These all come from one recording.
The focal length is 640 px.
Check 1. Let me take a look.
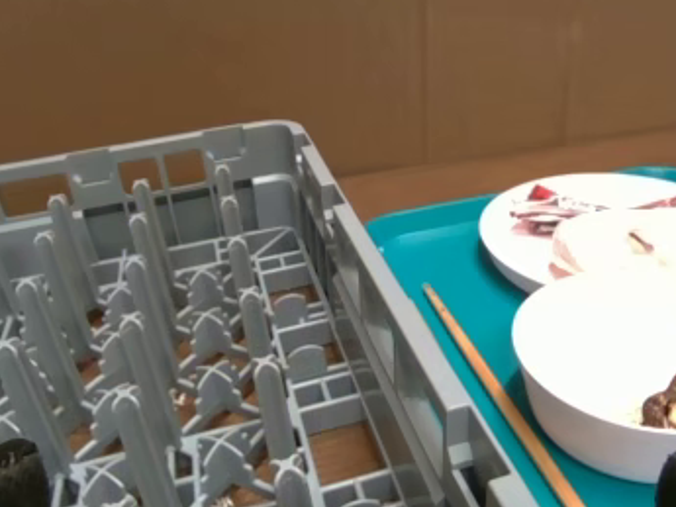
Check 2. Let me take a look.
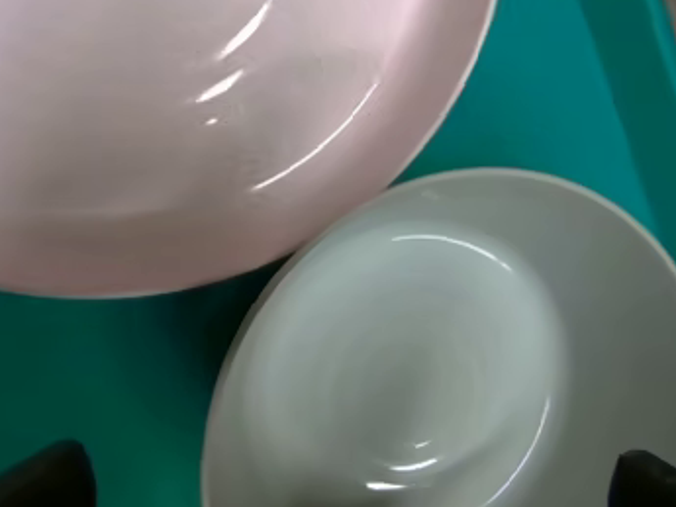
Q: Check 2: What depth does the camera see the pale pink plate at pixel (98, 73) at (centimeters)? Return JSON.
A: {"result_cm": 15.3}
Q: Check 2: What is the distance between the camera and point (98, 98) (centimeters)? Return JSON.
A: {"result_cm": 15.4}
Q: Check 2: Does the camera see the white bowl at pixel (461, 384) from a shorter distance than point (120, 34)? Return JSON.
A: {"result": false}
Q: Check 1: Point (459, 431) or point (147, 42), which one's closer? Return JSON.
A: {"result": "point (459, 431)"}
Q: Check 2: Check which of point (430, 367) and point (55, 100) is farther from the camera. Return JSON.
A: {"result": "point (430, 367)"}
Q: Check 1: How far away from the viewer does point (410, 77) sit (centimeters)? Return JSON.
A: {"result_cm": 58.4}
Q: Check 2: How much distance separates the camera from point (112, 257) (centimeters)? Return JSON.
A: {"result_cm": 15.2}
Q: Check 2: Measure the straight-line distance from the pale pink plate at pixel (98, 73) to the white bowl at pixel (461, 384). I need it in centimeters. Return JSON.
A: {"result_cm": 12.5}
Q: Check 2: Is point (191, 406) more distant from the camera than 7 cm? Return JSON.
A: {"result": true}
